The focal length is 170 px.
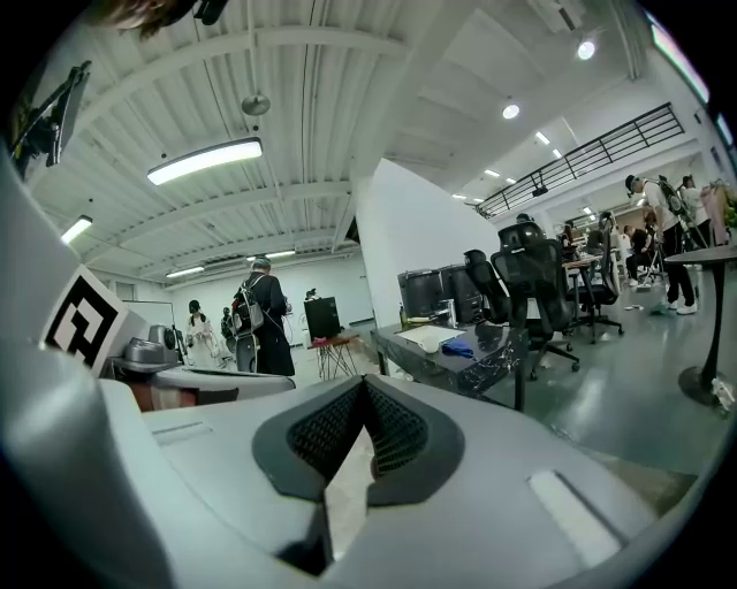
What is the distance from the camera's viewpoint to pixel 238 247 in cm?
333.1

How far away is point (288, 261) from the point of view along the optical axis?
4.527m

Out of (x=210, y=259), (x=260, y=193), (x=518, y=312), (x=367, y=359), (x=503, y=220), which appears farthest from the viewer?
(x=503, y=220)

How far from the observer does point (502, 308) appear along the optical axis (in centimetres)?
151.4

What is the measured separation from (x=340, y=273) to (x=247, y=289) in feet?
12.168

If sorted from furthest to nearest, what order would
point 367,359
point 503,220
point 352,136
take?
point 503,220, point 367,359, point 352,136

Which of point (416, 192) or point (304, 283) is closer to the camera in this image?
point (416, 192)

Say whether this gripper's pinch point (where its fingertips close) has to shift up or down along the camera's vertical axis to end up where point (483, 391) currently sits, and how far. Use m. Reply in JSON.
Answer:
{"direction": "down", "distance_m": 0.331}

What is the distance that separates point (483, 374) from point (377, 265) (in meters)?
1.608

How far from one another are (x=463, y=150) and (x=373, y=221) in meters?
6.240

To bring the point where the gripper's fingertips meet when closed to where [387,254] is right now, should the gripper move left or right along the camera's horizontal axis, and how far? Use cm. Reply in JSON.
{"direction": "right", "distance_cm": 23.6}

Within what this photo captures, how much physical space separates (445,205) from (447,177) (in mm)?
4062

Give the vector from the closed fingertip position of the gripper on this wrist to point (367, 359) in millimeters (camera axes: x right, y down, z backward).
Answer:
(10, 1138, -2807)

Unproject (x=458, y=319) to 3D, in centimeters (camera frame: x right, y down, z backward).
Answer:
(137.6, 42.2, -243.3)

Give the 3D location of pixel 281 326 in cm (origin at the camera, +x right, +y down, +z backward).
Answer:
(-84.8, 34.3, -159.2)

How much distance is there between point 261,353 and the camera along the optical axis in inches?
55.87

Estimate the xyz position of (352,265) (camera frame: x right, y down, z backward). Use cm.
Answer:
(-44.9, -79.6, -521.1)

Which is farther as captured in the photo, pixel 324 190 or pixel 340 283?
pixel 340 283

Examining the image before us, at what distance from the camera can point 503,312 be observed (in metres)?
1.507

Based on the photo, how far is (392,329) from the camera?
1354 mm

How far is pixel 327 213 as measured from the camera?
3.207m

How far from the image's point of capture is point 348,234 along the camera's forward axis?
4.011 m

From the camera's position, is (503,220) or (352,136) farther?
(503,220)

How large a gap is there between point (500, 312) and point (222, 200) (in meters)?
3.666

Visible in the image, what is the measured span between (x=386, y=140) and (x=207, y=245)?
4.073 metres

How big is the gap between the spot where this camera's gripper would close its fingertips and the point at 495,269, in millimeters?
1480

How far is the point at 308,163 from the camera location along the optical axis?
71.50 inches
